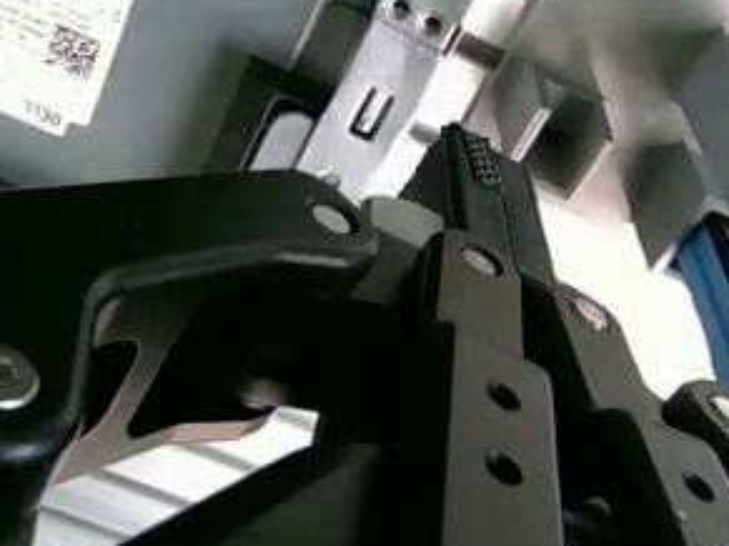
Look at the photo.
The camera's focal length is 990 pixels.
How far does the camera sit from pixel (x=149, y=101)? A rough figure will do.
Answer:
22 cm.
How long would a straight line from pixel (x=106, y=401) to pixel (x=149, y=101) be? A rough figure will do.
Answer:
13 cm.
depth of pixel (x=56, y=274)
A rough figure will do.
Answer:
9 cm.
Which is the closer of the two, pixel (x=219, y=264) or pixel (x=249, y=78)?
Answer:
Pixel (x=219, y=264).
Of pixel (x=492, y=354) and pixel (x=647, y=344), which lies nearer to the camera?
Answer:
Pixel (x=492, y=354).
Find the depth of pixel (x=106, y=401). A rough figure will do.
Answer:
10 cm.
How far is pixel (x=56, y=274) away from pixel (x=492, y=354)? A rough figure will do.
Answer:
4 cm.
